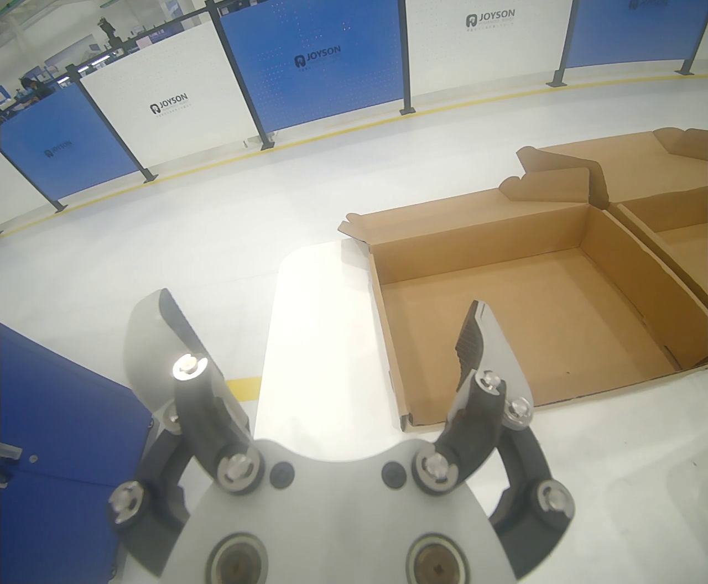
Work out whether the spot at pixel column 632, row 345 or the spot at pixel column 315, row 145 is the more distant one. Answer in a sentence.
=> When the spot at pixel column 632, row 345 and the spot at pixel column 315, row 145 are compared by camera distance, the farther is the spot at pixel column 315, row 145.
Based on this photo, what's the distance between the spot at pixel column 157, row 378 and the spot at pixel column 86, row 379, in centimeters? Answer in a sentence.
=> The vector from the spot at pixel column 157, row 378 to the spot at pixel column 86, row 379 has a length of 106.5 centimeters.
What's the distance from my viewpoint to the spot at pixel column 86, row 379, in centimeters? Answer in a sentence.
=> The spot at pixel column 86, row 379 lies at roughly 78.6 centimeters from the camera.
